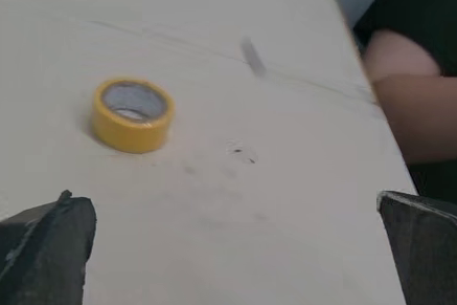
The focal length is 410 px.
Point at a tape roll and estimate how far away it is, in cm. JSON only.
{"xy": [133, 110], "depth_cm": 24.3}
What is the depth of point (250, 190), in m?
0.252
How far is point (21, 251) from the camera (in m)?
0.064
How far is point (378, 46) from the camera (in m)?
0.501
